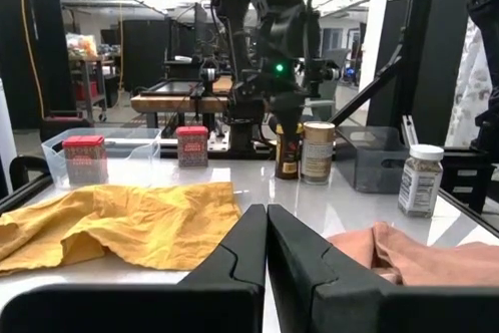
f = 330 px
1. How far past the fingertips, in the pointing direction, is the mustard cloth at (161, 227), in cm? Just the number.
29.9
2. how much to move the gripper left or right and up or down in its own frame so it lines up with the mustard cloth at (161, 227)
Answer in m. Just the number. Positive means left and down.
[0.118, 0.182]
